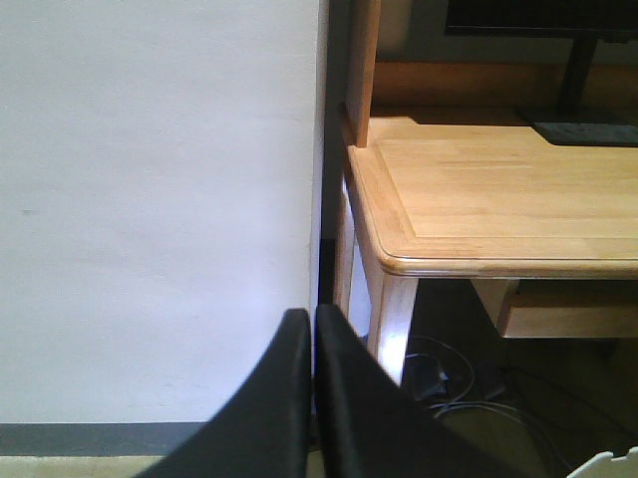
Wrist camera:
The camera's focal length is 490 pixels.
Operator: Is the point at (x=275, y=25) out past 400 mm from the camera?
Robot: Yes.
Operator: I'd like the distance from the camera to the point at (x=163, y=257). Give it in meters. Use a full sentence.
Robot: The point at (x=163, y=257) sits 0.825 m from the camera.
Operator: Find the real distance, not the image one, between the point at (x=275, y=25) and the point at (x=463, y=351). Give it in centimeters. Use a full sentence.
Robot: The point at (x=463, y=351) lies at a distance from the point at (x=275, y=25) of about 108.2 cm.
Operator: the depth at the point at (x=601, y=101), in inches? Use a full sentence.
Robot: Along the camera's viewing axis, the point at (x=601, y=101) is 37.1 in out.
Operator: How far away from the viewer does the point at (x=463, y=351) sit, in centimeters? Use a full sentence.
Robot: Seen from the camera, the point at (x=463, y=351) lies at a depth of 138.8 cm.
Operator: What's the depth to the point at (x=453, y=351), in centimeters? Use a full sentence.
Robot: The estimated depth of the point at (x=453, y=351) from the camera is 137.8 cm.
